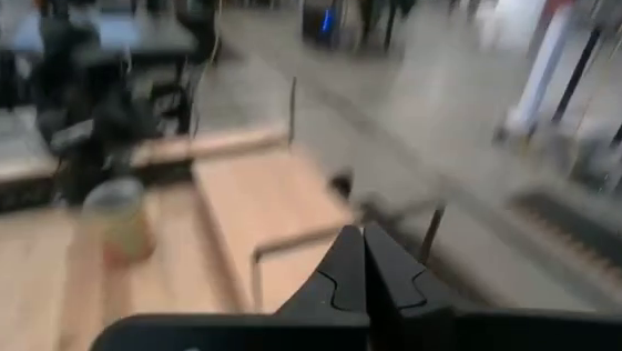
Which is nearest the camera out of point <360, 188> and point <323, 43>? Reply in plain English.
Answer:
Point <360, 188> is closer.
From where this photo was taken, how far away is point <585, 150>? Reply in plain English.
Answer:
It's about 270 cm away.
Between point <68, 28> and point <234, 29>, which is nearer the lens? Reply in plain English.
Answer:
Point <68, 28> is closer.
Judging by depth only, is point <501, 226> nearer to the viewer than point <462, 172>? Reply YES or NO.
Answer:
YES
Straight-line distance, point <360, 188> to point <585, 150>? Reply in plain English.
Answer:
Around 191 cm, point to point.
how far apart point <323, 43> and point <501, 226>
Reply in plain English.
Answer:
335 cm or so.
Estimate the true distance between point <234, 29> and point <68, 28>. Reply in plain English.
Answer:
It comes to 446 cm.
